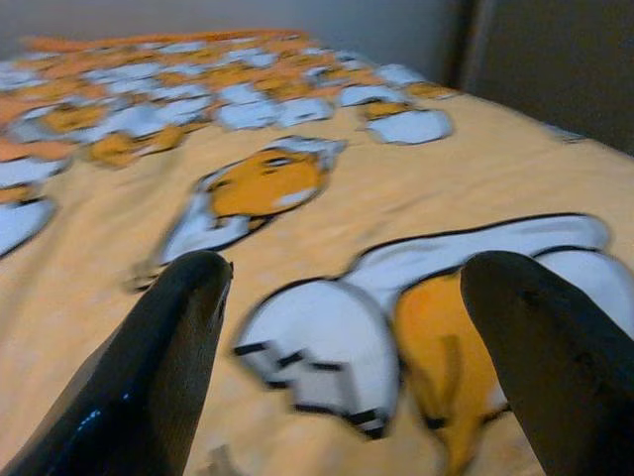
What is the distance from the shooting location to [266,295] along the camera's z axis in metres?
0.291

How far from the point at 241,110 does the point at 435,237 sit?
39.9 cm

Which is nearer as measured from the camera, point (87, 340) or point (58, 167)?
point (87, 340)

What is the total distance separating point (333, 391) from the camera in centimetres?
24.8

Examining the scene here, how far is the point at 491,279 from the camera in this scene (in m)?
0.092

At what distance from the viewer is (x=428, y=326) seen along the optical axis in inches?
11.26

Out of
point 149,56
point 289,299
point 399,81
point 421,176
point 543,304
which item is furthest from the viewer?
point 149,56

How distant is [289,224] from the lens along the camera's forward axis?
36.1cm

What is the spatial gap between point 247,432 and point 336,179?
10.65 inches

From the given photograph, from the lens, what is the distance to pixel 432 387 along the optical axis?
10.48 inches

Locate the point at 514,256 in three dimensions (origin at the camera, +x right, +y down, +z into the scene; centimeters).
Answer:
(4.6, 0.5, 9.2)

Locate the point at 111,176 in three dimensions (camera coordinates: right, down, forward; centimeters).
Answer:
(-22.2, -6.4, 43.8)

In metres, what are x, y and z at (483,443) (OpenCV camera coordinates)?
(0.116, 0.144, 0.275)

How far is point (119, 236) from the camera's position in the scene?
34.5 centimetres

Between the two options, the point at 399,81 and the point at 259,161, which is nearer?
the point at 259,161

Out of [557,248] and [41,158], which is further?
[41,158]

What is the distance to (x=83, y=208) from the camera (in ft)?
1.249

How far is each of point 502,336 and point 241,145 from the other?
1.513 ft

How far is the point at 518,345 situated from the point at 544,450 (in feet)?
0.063

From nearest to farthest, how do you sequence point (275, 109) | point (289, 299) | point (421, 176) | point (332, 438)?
1. point (332, 438)
2. point (289, 299)
3. point (421, 176)
4. point (275, 109)

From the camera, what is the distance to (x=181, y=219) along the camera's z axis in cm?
36.4

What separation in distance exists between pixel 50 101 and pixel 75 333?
23.24 inches

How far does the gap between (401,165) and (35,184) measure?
0.393m
